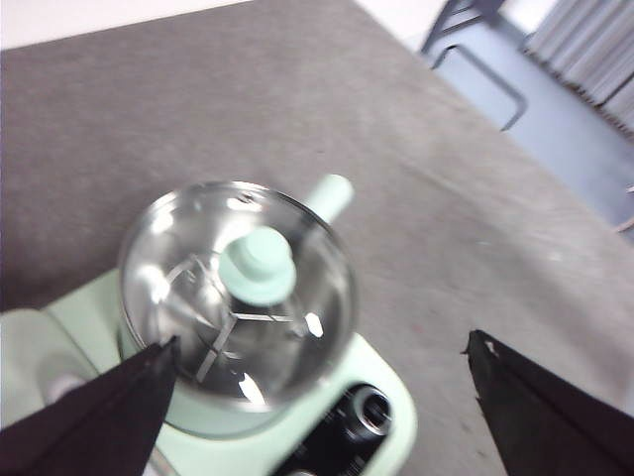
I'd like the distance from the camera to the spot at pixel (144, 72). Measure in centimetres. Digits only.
56.0
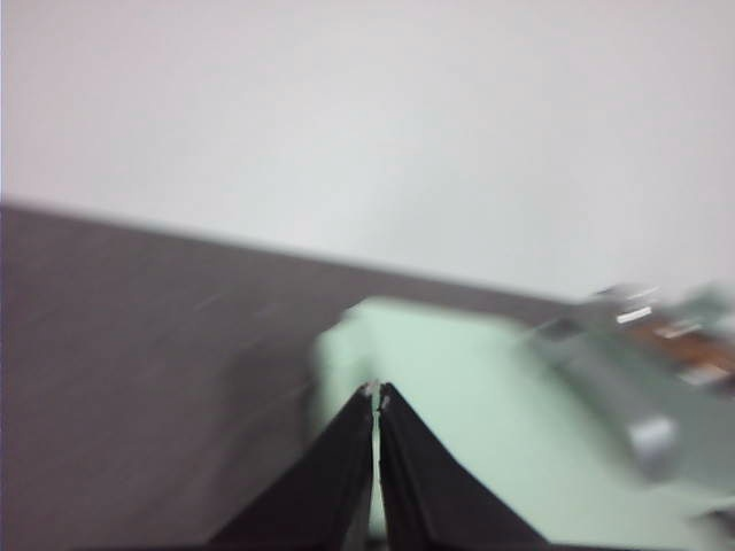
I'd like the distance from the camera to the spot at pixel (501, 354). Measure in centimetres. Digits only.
43.4
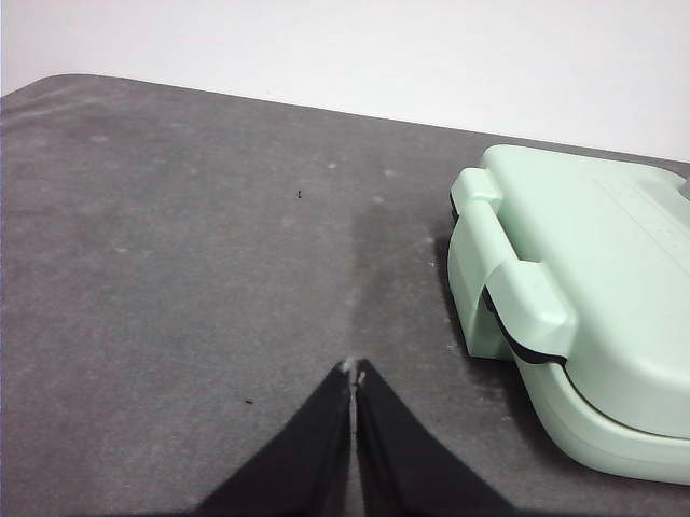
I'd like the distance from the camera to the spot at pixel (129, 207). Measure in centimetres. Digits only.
39.7
